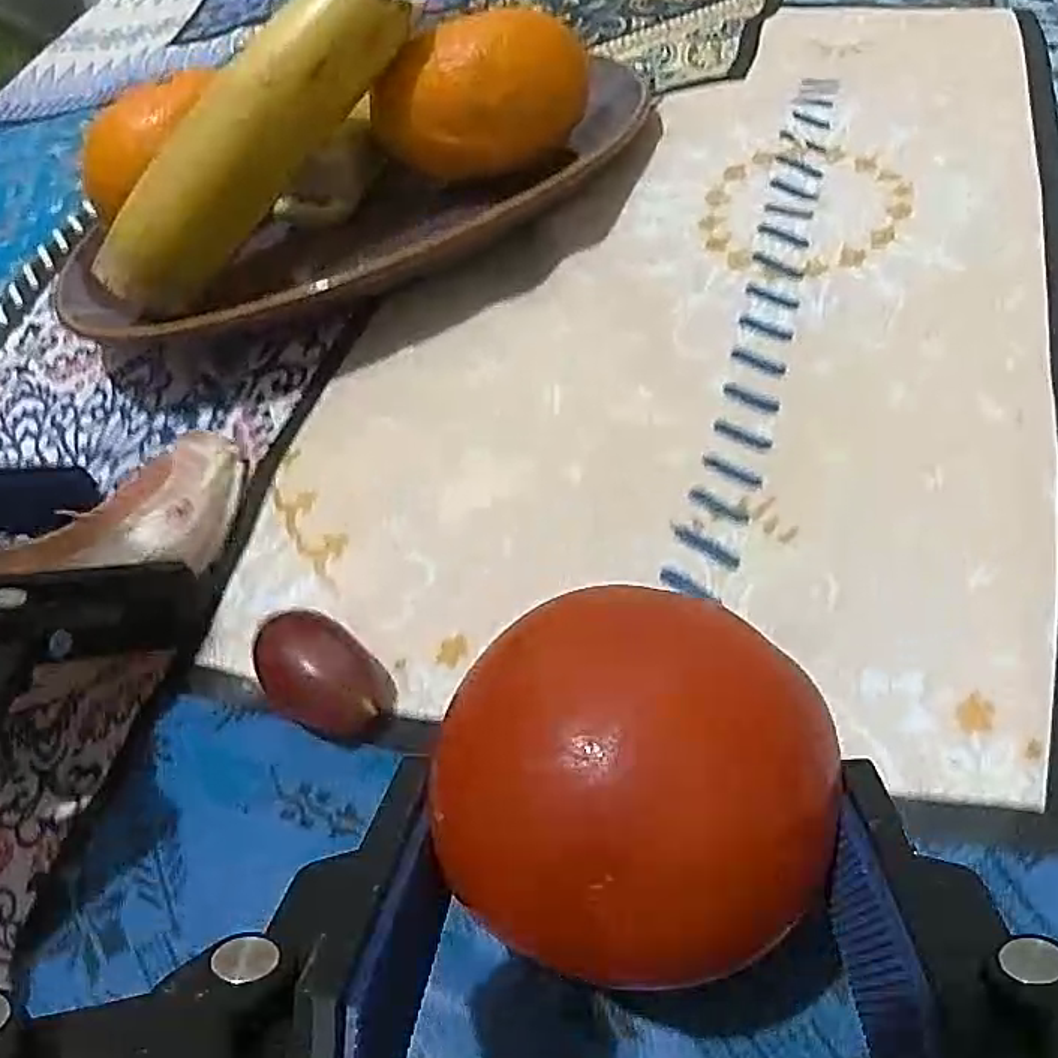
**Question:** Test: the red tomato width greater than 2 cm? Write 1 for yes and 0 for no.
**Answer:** 1

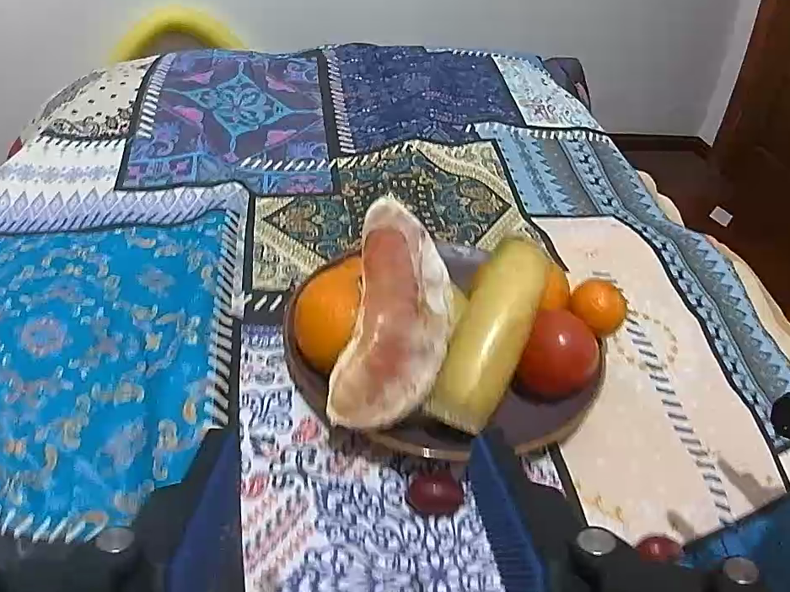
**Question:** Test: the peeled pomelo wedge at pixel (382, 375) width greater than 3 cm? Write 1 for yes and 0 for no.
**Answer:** 1

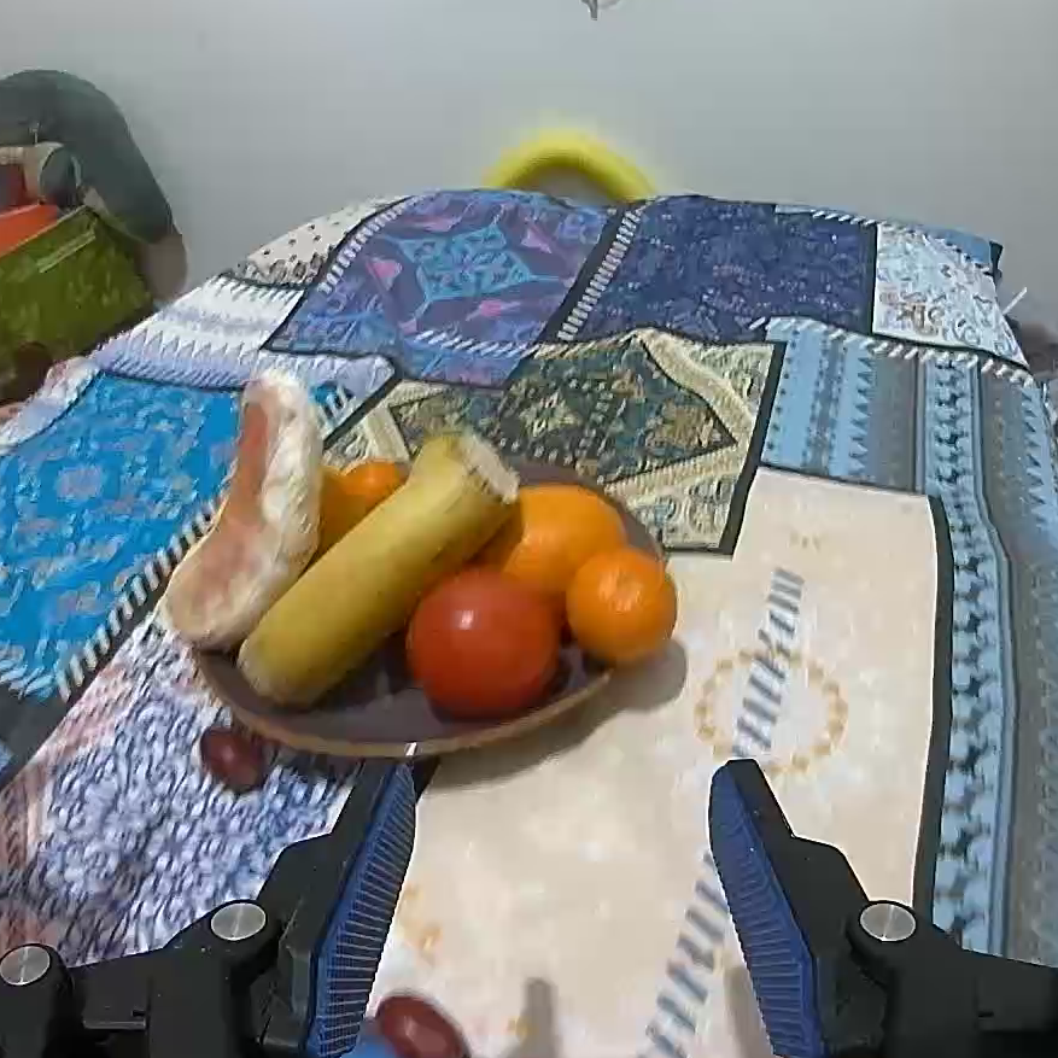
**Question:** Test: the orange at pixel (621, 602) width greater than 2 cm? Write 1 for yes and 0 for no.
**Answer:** 1

